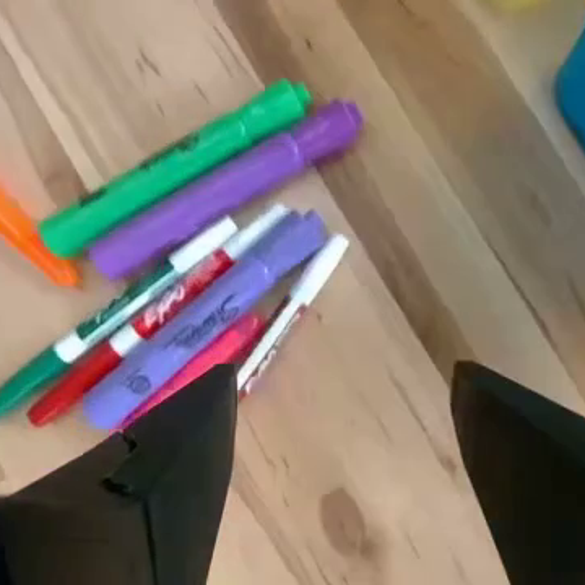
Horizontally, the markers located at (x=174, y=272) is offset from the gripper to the left.
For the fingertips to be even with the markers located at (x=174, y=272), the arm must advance 11.1 centimetres.
